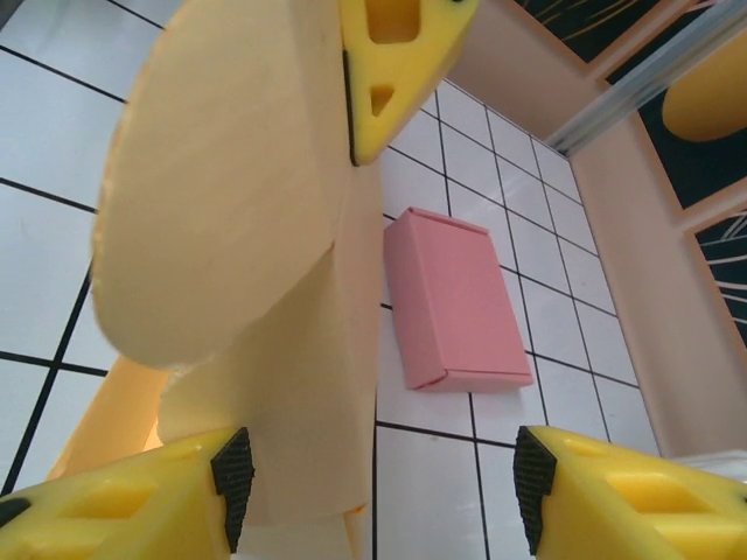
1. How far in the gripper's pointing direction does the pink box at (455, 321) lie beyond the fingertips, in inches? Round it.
Roughly 10 inches
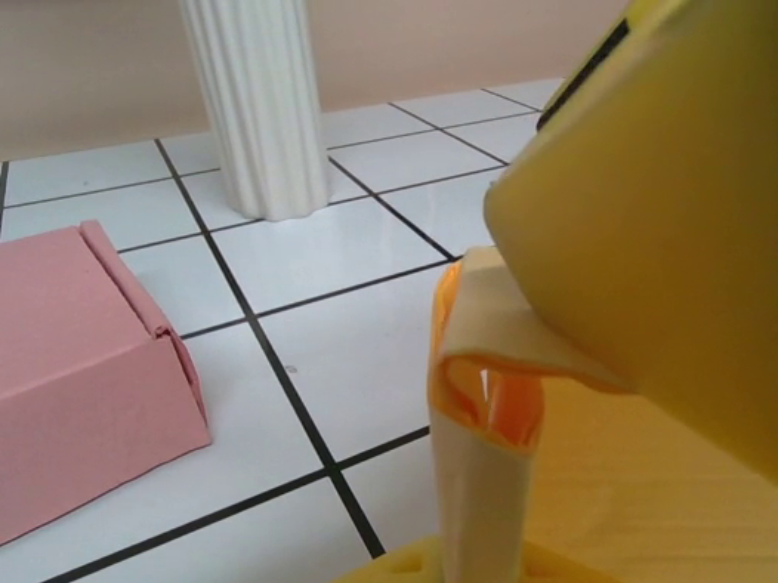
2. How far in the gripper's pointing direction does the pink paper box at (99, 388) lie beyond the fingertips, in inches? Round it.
Roughly 3 inches
